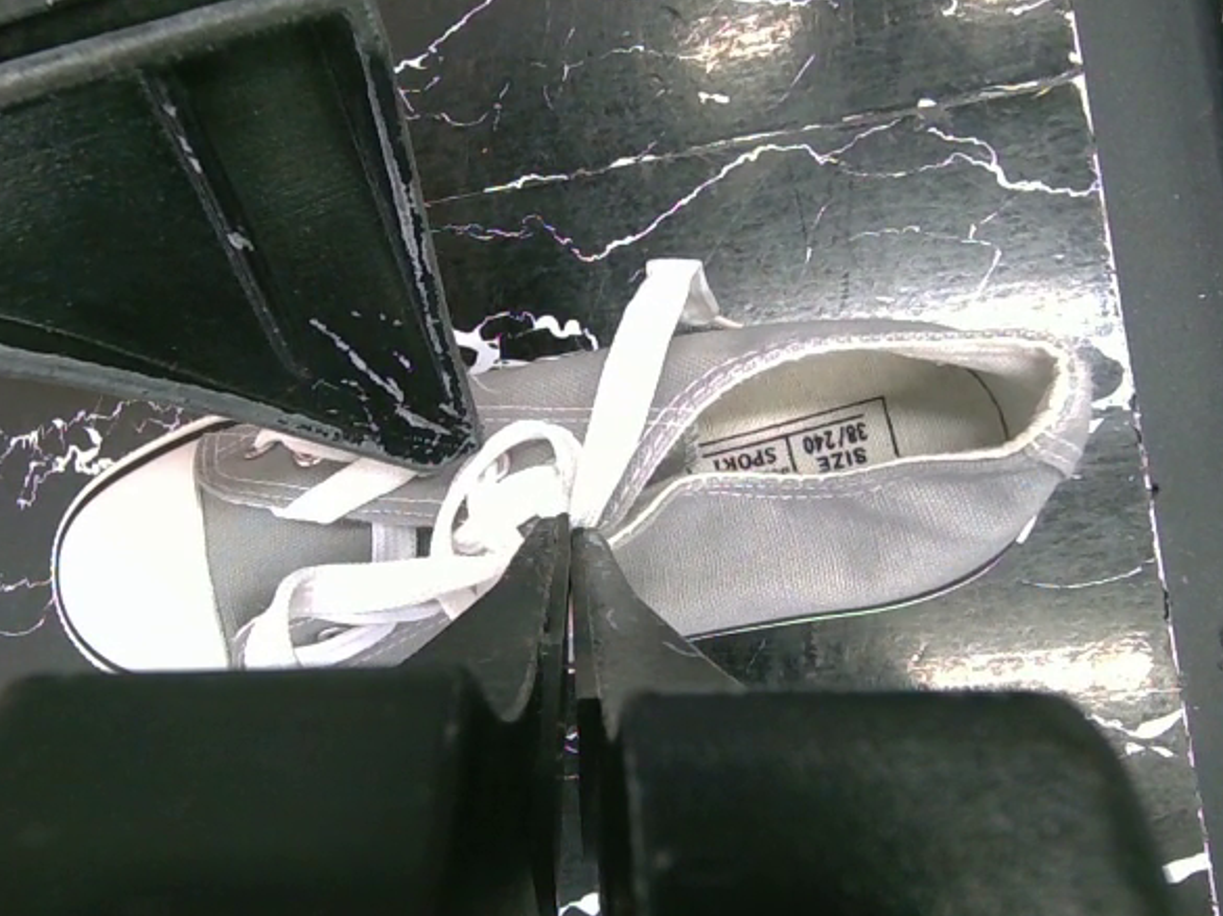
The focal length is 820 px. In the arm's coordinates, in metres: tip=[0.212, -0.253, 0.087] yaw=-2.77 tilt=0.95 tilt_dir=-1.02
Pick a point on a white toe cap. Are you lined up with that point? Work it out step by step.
White toe cap: at (132, 563)
Spot straight below the gripper: (647, 529)
Gap right in the image: about -0.125 m
Gap up in the image: about -0.009 m
Image right, in the arm's axes = (cos(yaw), sin(yaw)) = (cos(-2.77), sin(-2.77)) = (-0.932, -0.363)
Image up, in the arm's axes = (-sin(yaw), cos(yaw)) = (0.363, -0.932)
Move = gap right * image right + gap up * image up = -0.125 * (-0.932, -0.363) + (-0.009) * (0.363, -0.932) = (0.113, 0.054) m
Goal = tip + move = (0.212, -0.253) + (0.113, 0.054) = (0.325, -0.199) m
Distance to move = sqrt(0.113^2 + 0.054^2) = 0.125 m
Lined up (within 0.02 m)? 0.125 >= 0.02, so no
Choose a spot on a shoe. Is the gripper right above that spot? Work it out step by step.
Shoe: at (768, 507)
Spot straight below the gripper: (647, 529)
Gap right in the image: about 0.033 m
Gap up in the image: about 0.008 m
Image right, in the arm's axes = (cos(yaw), sin(yaw)) = (cos(-2.77), sin(-2.77)) = (-0.932, -0.363)
Image up, in the arm's axes = (-sin(yaw), cos(yaw)) = (0.363, -0.932)
Move = gap right * image right + gap up * image up = 0.033 * (-0.932, -0.363) + 0.008 * (0.363, -0.932) = (-0.028, -0.019) m
Goal = tip + move = (0.212, -0.253) + (-0.028, -0.019) = (0.184, -0.272) m
Distance to move = sqrt((-0.028)^2 + (-0.019)^2) = 0.034 m
Lined up (within 0.02 m)? 0.034 >= 0.02, so no
